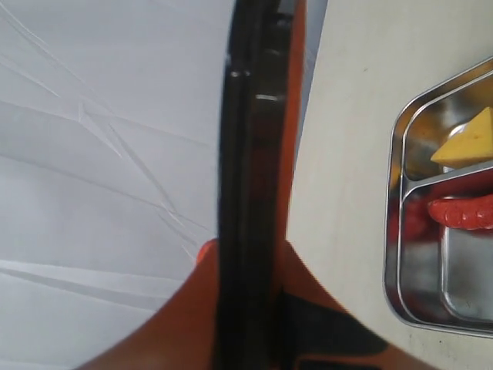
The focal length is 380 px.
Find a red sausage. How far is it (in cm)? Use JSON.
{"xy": [470, 213], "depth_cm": 33.4}
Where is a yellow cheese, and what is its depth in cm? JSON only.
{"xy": [470, 146], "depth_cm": 34.8}
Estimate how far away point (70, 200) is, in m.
0.629
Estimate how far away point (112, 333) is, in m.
0.630
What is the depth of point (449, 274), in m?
0.366
